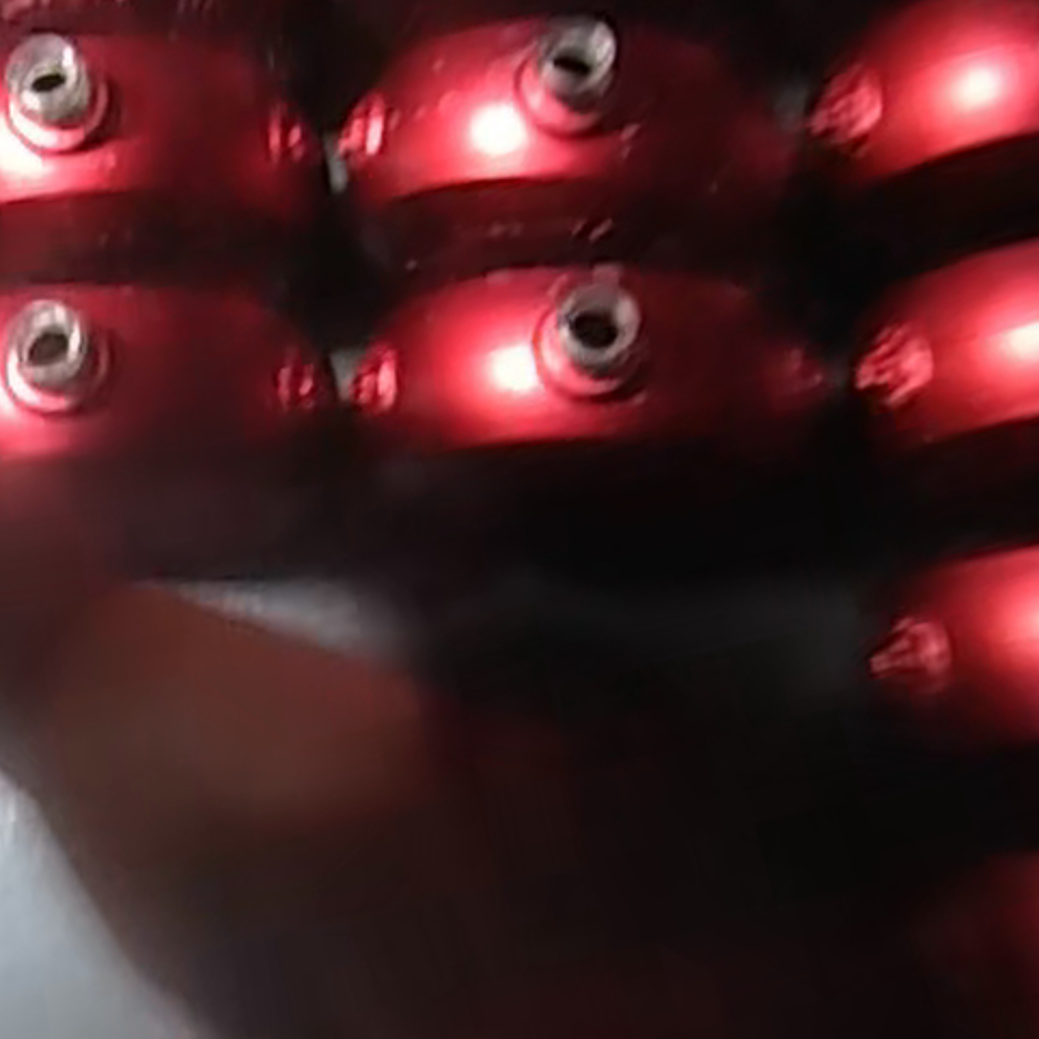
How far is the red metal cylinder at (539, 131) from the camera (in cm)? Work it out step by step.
Opposite edges: (339, 162), (796, 128)
Real size ≈ 13.8 cm
Size in pixels = √((796 − 339)² + (162 − 128)²) = 458 px
Focal length ≈ 1670 px
Depth = focal length × real size ÷ size in pixels = 1670 × 13.8 ÷ 458 = 50.3 cm
